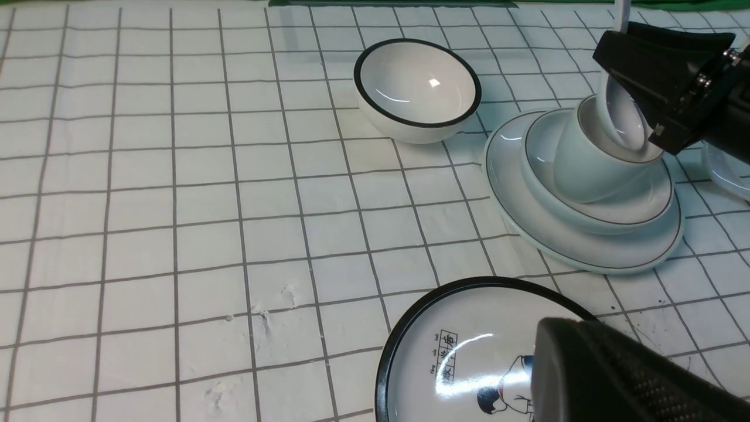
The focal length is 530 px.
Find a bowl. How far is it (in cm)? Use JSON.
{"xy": [418, 85], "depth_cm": 49.8}
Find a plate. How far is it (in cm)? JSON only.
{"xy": [457, 359], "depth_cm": 36.9}
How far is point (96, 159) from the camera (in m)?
0.425
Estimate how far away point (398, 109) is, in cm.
48.4
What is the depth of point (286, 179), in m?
0.444
